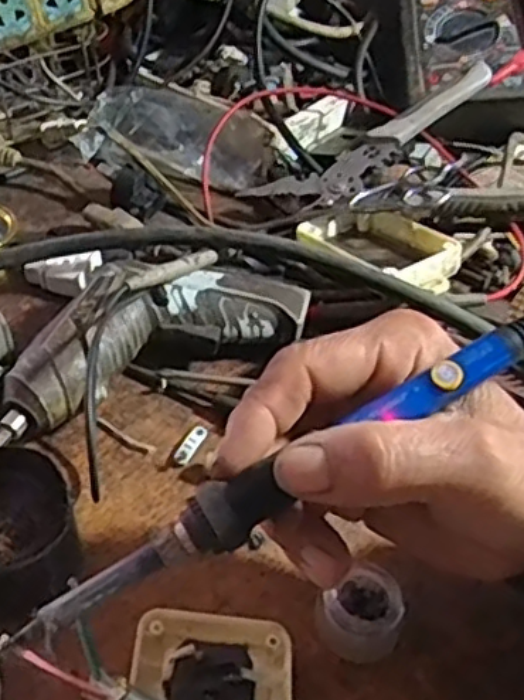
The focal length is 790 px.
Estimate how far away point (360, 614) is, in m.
0.31
